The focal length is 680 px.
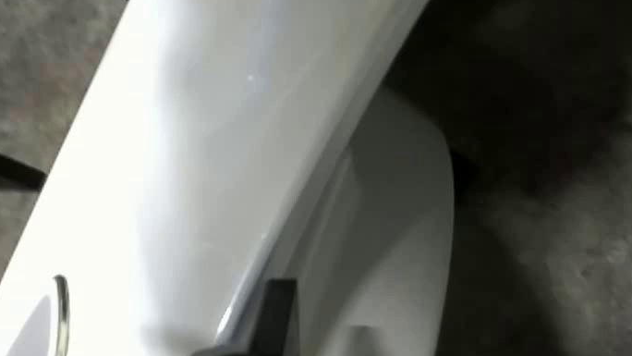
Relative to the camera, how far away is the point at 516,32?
1.140m

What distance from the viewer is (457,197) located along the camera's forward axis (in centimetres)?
107.9

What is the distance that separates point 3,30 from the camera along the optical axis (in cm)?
126.8

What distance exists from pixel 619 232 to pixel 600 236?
30mm

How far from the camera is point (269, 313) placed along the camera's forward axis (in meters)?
0.139

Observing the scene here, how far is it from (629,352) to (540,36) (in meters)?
0.533

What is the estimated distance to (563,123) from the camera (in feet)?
3.563

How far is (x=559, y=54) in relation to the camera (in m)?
1.119

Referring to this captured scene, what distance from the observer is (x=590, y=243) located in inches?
40.41

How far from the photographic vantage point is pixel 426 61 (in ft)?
3.767

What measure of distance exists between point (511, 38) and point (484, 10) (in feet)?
0.223

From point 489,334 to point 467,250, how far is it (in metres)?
0.135

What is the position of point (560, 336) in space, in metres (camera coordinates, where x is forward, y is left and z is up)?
(0.995, -0.370, -0.240)

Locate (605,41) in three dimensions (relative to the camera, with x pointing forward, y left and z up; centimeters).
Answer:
(111.3, -48.0, 22.6)

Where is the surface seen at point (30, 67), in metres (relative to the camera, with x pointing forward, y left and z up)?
(1.241, 0.501, 0.191)

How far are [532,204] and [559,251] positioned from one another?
0.279 ft

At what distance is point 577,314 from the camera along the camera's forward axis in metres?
1.000

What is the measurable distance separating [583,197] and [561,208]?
39 millimetres
